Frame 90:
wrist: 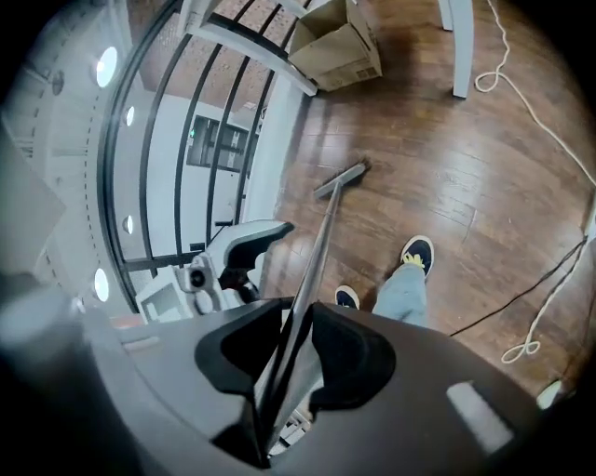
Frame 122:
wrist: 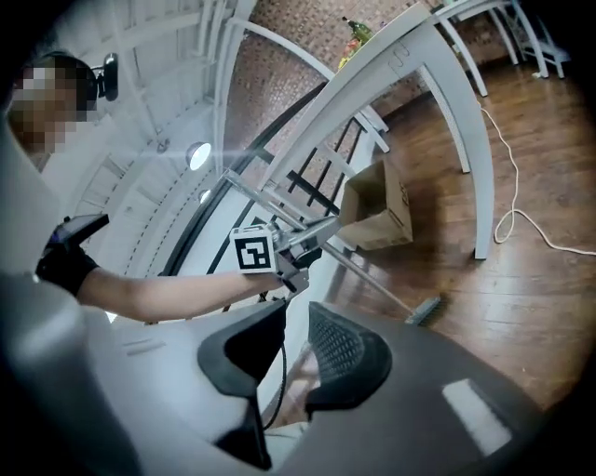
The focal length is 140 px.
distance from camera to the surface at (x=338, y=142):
122.4 cm
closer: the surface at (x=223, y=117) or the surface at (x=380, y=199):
the surface at (x=380, y=199)
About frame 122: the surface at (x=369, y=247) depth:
79.4 cm
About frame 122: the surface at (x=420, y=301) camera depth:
45.0 cm
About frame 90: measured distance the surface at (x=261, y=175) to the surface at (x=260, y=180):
2.9 cm
